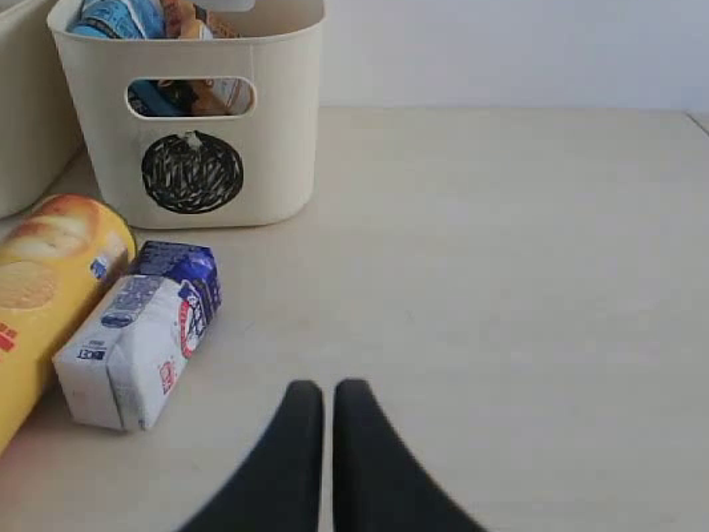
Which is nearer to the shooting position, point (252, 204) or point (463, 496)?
point (463, 496)

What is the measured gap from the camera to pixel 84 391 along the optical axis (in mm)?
316

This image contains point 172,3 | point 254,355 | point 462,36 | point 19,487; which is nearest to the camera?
point 19,487

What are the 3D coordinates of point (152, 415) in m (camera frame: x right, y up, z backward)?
(-0.102, -0.075, -0.332)

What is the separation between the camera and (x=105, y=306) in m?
0.336

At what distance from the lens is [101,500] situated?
11.82 inches

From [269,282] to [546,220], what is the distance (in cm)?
22.0

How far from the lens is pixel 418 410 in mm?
349

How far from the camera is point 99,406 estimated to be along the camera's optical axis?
0.321 m

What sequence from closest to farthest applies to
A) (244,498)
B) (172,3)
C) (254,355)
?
(244,498) < (254,355) < (172,3)

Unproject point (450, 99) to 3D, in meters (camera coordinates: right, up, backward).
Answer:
(0.097, 0.169, -0.664)

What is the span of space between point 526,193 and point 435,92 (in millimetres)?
177

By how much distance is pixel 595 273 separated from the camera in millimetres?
452

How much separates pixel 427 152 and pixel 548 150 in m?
0.111

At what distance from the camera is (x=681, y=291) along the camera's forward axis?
1.439 ft

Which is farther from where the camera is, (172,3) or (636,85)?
(636,85)

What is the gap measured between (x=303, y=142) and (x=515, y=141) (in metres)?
0.241

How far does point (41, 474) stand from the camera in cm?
31.0

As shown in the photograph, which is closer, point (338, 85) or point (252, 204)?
point (252, 204)

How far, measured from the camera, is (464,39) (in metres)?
0.625

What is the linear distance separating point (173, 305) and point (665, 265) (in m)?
0.332

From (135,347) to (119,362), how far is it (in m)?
0.010

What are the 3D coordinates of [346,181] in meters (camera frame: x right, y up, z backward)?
(-0.007, 0.071, -0.545)
